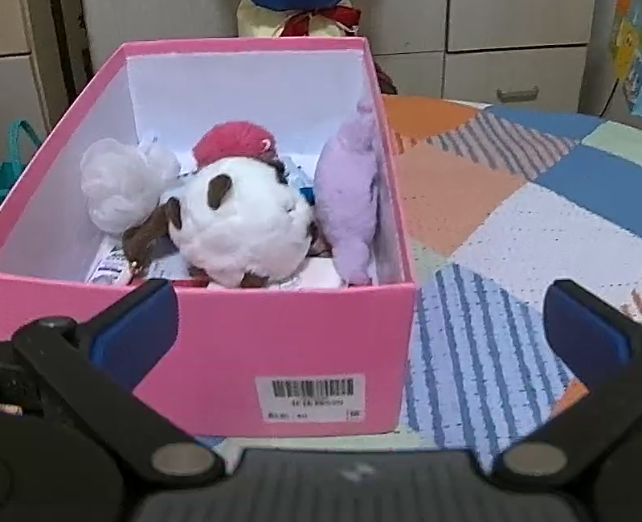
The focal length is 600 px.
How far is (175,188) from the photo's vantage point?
1.420 ft

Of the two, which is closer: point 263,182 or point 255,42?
point 263,182

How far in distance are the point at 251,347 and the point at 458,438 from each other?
0.414 ft

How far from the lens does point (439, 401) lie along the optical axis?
1.080ft

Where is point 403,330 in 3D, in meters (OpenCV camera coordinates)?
(0.035, 0.030, 0.255)

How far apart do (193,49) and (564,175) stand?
1.112 ft

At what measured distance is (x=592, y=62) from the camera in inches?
49.02

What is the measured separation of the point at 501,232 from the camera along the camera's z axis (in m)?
0.439

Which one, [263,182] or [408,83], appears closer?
[263,182]

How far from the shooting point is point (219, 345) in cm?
26.1

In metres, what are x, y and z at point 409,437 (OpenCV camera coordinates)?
(0.046, 0.096, 0.311)

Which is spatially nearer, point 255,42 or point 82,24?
point 255,42

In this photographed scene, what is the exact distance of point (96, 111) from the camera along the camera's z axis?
41.4cm

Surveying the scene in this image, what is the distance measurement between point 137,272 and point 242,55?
195mm

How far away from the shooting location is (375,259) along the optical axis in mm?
369

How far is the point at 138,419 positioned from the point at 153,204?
0.344m

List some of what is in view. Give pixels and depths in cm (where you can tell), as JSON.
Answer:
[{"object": "patchwork-covered table", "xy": [550, 213], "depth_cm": 45.3}, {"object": "purple plush", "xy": [349, 197], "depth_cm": 36.2}, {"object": "red yarn ball", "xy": [233, 141]}, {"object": "white fluffy ball", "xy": [124, 177], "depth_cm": 38.4}, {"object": "pink box", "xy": [269, 342], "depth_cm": 25.9}]

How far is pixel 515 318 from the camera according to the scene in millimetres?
376
